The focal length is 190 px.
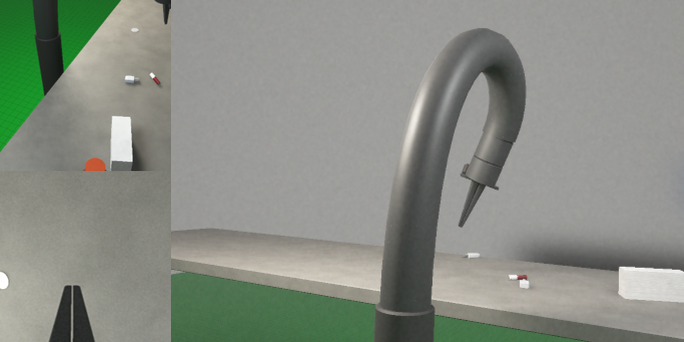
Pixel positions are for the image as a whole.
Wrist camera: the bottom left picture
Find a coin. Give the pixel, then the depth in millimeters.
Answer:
(2, 280), 269 millimeters

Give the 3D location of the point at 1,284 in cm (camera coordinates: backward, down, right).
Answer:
(-27.1, 4.5, -13.1)

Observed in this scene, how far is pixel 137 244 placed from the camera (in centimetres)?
21.6

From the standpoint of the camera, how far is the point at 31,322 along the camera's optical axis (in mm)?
267

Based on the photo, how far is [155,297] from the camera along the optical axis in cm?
21.8

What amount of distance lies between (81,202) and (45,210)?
0.05m

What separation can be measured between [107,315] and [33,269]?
11.9cm

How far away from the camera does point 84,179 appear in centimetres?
22.1

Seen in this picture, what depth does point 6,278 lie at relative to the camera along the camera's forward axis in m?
0.27

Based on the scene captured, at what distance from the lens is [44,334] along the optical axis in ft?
0.87

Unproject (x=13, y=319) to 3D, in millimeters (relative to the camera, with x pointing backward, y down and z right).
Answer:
(-276, 102, -114)

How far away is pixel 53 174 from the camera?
0.756 ft

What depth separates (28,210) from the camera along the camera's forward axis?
0.806 feet
